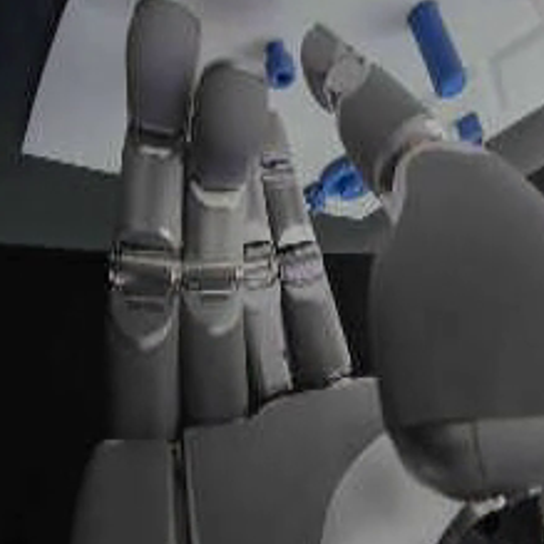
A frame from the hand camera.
<question>Need depth of pixel x=60, y=115 from the camera. Roughly is fine.</question>
<answer>about 150 millimetres</answer>
<question>Need depth of pixel x=443, y=48 from the camera. Roughly is fine.</question>
<answer>about 117 millimetres</answer>
<question>Need depth of pixel x=83, y=43 from the camera. Roughly is fine.</question>
<answer>about 118 millimetres</answer>
<question>Need depth of pixel x=296, y=132 from the camera. Roughly is fine.</question>
<answer>about 225 millimetres</answer>
<question>Need depth of pixel x=430, y=3 from the camera. Roughly is fine.</question>
<answer>about 123 millimetres</answer>
<question>Need depth of pixel x=522, y=120 from the camera. Roughly is fine.</question>
<answer>about 300 millimetres</answer>
<question>Is pixel x=401, y=26 more distant from the camera than 80 millimetres? (yes/no)</question>
<answer>yes</answer>
